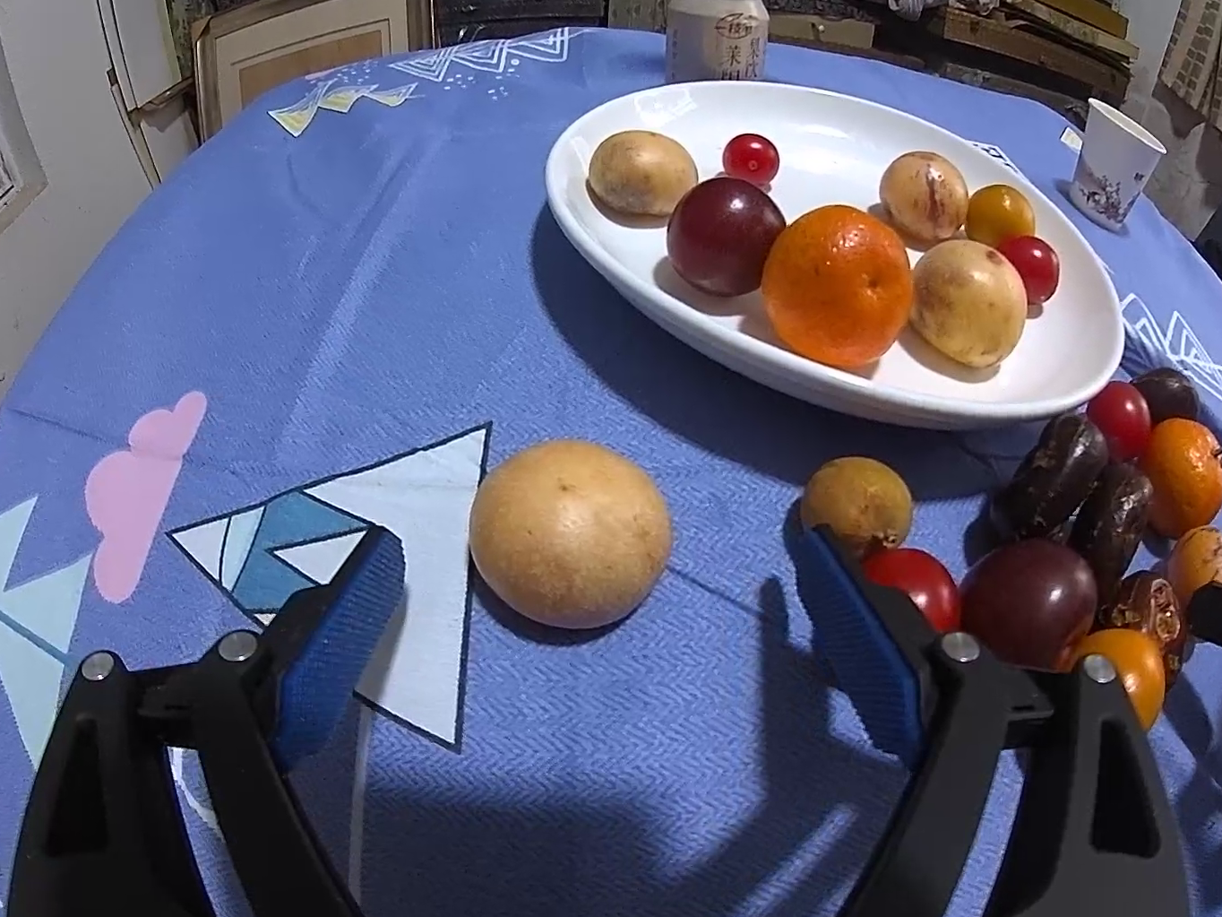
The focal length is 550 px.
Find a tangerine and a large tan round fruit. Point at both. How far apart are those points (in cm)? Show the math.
Tangerine: at (838, 287), depth ≈ 13.4 cm
Large tan round fruit: at (568, 533), depth ≈ 10.8 cm
Difference in the image plane ≈ 8.9 cm
Depth difference = 13.4 - 10.8 = 2.6 cm
Total distance = √(difference in the image plane² + depth difference²) = √(8.9² + 2.6²) = 9.3 cm
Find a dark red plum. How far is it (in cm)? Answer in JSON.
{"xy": [726, 235], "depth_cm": 16.0}
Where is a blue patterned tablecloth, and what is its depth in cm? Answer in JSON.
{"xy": [338, 264], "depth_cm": 21.8}
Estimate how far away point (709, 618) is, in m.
0.122
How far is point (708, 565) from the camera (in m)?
0.132
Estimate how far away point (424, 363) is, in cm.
17.8
